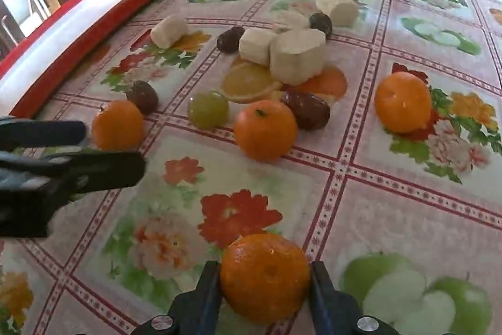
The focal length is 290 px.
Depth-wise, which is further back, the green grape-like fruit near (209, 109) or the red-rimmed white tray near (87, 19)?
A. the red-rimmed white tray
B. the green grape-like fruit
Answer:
A. the red-rimmed white tray
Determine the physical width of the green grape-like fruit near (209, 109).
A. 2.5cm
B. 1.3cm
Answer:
A. 2.5cm
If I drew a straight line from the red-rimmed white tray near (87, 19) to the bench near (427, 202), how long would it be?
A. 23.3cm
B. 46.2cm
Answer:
B. 46.2cm
